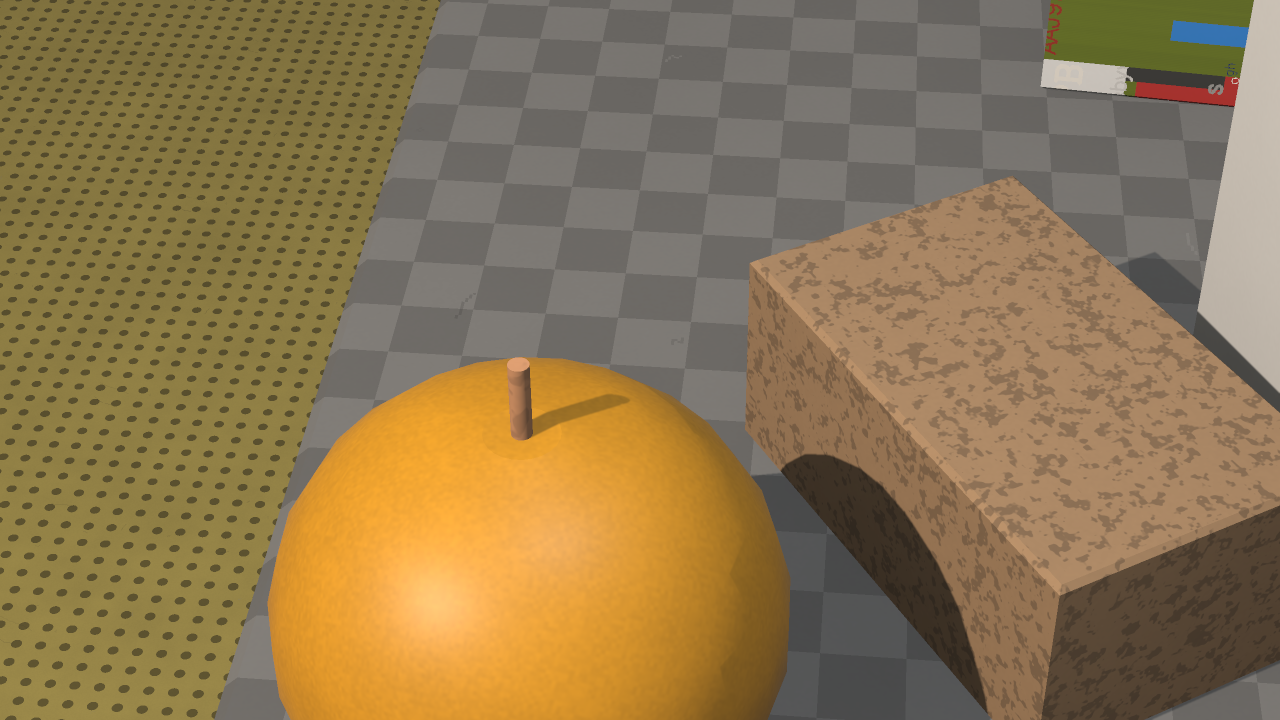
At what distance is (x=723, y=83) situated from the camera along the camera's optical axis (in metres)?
0.430

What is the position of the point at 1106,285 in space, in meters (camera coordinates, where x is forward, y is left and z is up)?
(0.329, -0.065, 0.010)

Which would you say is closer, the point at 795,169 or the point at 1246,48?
the point at 1246,48

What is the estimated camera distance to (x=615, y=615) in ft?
0.847

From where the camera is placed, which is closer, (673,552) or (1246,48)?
(673,552)

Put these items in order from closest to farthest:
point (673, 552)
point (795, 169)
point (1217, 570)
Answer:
point (673, 552), point (1217, 570), point (795, 169)

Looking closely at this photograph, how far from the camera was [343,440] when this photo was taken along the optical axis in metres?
0.282

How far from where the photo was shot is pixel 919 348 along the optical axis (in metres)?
0.319

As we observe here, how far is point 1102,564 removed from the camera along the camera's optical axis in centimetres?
28.7

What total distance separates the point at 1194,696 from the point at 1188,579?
0.081 ft

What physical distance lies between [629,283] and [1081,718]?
116mm

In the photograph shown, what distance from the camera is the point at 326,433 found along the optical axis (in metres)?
0.357

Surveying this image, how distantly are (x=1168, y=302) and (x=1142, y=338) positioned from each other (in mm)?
62

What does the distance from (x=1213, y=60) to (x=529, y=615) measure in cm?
21.2

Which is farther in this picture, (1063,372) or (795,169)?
(795,169)

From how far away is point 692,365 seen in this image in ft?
1.208

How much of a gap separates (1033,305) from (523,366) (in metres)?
0.093

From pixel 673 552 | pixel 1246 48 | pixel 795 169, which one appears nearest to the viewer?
pixel 673 552

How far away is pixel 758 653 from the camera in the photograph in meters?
0.271

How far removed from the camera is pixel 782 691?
316 millimetres

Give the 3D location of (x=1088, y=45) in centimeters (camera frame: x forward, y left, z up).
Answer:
(41.9, -8.0, 5.6)

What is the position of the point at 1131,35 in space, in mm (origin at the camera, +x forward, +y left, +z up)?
(417, -87, 57)

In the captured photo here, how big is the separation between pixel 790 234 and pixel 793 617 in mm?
89
